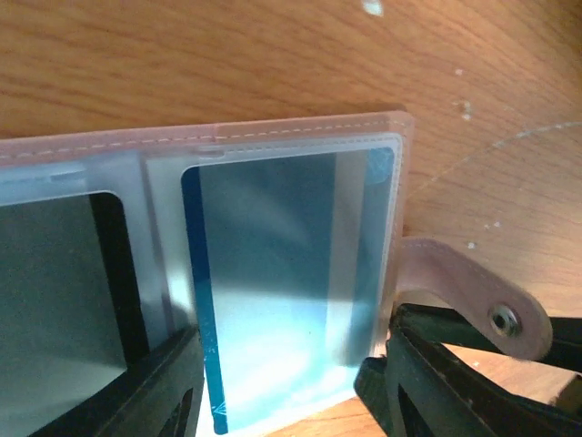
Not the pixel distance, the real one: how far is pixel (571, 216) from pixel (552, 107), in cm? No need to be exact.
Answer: About 7 centimeters
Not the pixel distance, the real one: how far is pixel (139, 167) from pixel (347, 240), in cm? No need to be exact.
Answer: About 6 centimeters
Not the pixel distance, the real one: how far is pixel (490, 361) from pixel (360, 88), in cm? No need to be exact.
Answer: About 18 centimeters
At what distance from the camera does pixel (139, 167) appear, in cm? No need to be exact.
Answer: About 7 centimeters
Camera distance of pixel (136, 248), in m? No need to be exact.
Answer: About 0.07 meters
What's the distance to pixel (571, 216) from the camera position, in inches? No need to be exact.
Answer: About 7 inches
